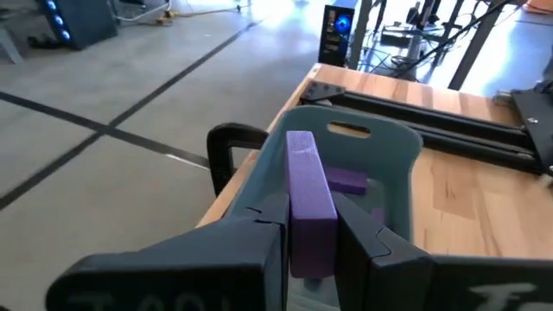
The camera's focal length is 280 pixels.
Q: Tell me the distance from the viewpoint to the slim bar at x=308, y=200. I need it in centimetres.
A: 9.0
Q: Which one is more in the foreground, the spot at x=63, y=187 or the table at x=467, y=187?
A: table at x=467, y=187
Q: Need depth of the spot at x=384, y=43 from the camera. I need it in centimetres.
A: 229.0
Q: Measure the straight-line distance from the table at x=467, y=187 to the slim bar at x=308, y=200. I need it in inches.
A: 12.8
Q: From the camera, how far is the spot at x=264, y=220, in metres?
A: 0.069
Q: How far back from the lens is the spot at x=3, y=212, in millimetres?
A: 1241
